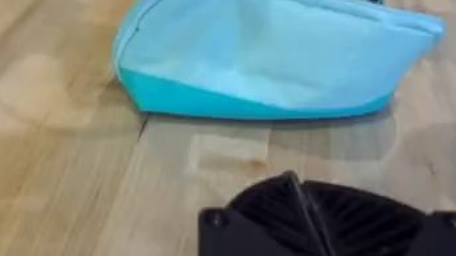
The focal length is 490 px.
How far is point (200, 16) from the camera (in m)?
0.33
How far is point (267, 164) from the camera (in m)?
0.34
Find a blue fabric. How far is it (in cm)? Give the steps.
Pixel: (266, 39)
Edges: (122, 28), (444, 28)
Size in the image = 444 − 122 = 322 px
Physical size ≈ 21.8 cm
Depth = focal length × physical size / size in the image = 490 × 21.8 / 322 = 33.2 cm
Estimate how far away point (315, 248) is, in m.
0.15
